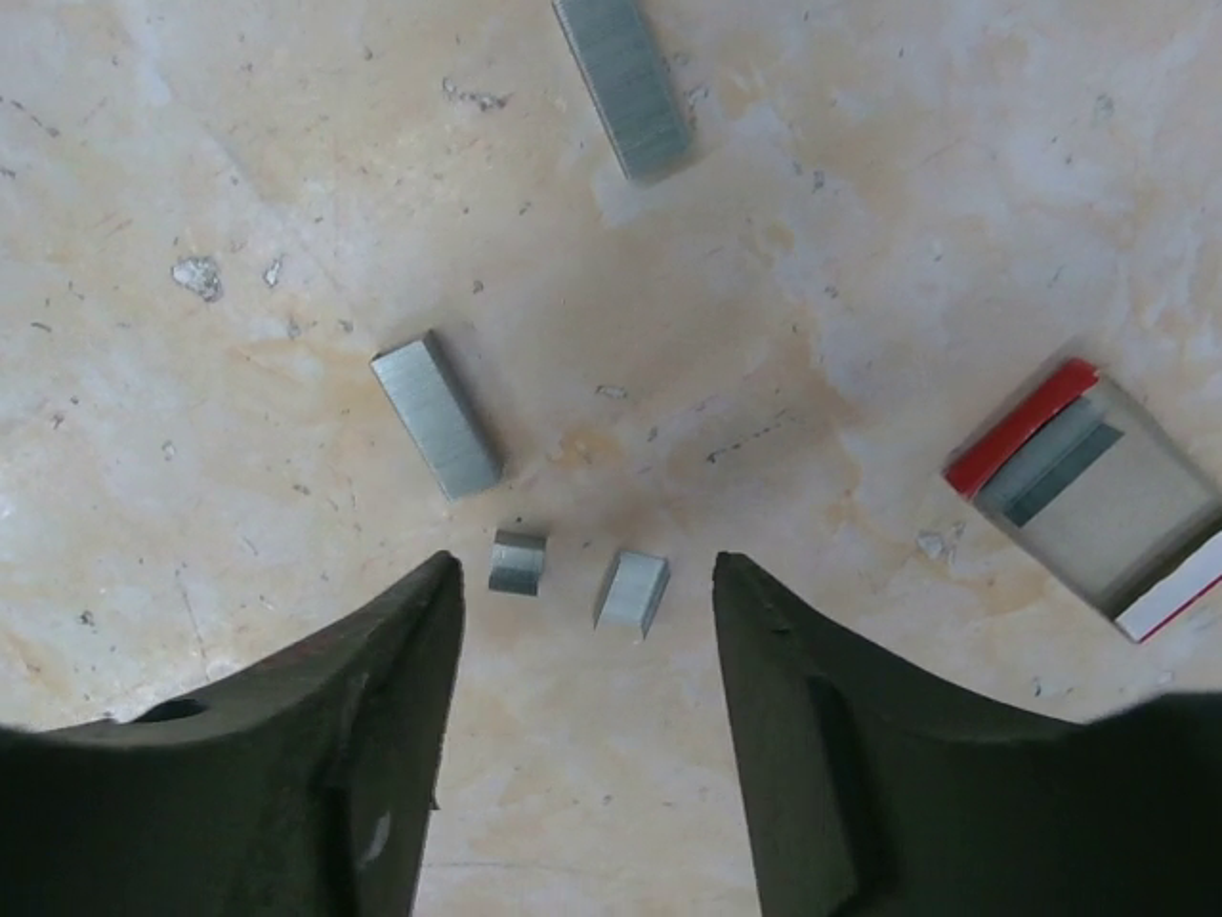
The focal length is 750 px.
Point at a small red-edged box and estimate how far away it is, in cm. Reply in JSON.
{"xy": [1079, 476], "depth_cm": 17.3}
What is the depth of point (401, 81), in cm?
13.4
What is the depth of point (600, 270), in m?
0.15
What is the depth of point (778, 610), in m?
0.11
